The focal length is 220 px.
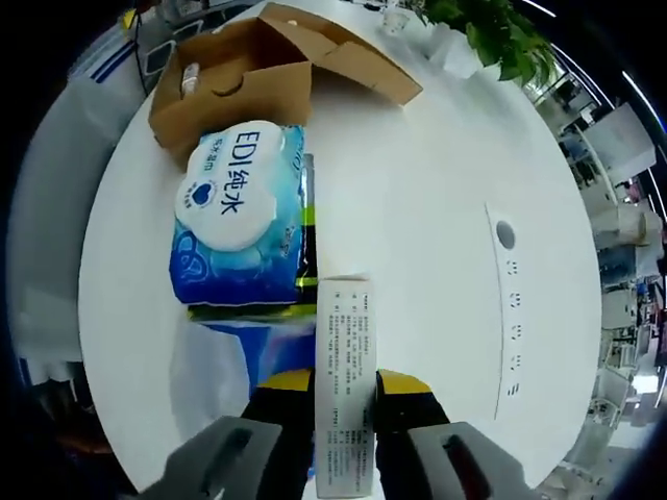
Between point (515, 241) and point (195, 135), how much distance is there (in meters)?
0.402

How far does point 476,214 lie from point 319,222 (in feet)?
0.632

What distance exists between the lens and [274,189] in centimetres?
12.7

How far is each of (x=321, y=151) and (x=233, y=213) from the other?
0.137 metres

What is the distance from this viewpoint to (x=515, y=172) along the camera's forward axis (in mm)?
278

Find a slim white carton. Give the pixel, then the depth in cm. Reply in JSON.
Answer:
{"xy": [344, 391], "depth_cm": 8.2}

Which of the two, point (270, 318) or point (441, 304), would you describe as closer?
point (270, 318)

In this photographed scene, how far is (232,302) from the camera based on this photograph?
0.140 meters

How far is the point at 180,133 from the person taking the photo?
12.8 cm

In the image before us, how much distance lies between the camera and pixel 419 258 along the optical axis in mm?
206

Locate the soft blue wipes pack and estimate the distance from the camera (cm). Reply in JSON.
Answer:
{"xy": [242, 214], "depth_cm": 11.6}

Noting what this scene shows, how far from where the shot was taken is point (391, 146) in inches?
8.96

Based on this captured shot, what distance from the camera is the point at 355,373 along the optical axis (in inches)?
3.35

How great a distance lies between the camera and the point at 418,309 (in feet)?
0.643

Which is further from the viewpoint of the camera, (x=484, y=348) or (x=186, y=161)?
(x=484, y=348)

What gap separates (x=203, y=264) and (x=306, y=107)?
0.185m

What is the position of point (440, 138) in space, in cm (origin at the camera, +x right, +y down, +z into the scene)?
(13.4, -18.4, 24.9)

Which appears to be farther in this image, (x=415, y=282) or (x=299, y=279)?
(x=415, y=282)

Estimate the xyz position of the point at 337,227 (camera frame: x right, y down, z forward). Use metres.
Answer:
(-0.007, -0.037, 0.196)
